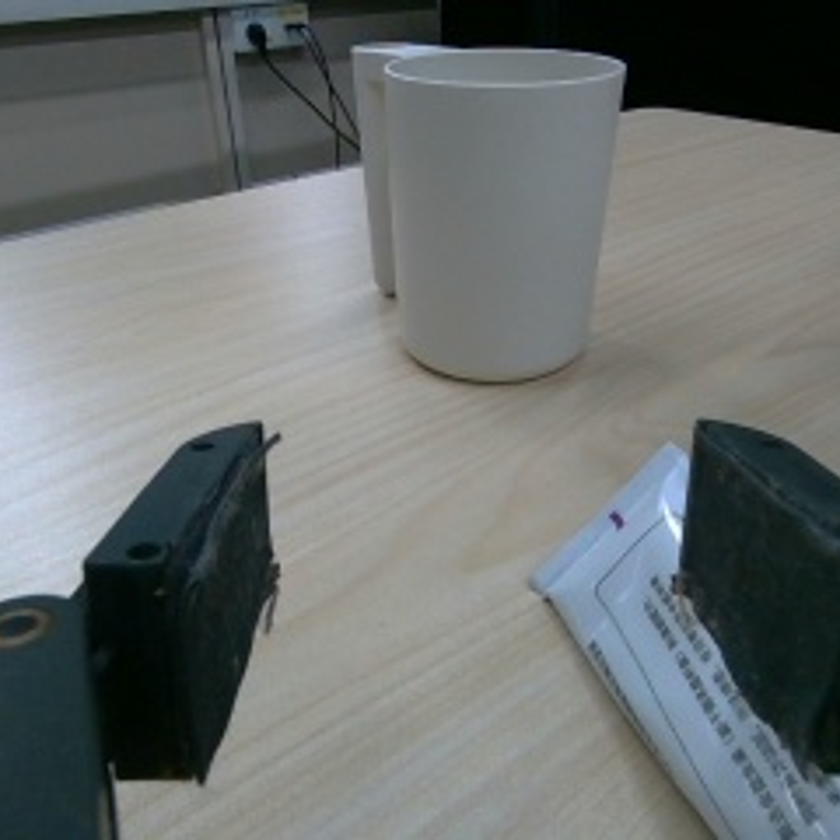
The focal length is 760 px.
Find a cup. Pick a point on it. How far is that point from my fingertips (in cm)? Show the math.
Where the fingertips would meet: pixel (489, 463), depth ≈ 11.2 cm
Cup: pixel (502, 211), depth ≈ 22.1 cm
Forward = object depth - fingertip depth = 22.1 - 11.2 = 10.9 cm
Right of the fingertips ≈ 1.4 cm
Down from the fingertips ≈ -6.7 cm
Distance = √(forward² + right² + down²) = √(10.9² + 1.4² + (-6.7)²) = 12.9 cm
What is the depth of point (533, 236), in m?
0.226
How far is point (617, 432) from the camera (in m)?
0.229
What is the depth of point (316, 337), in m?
0.291
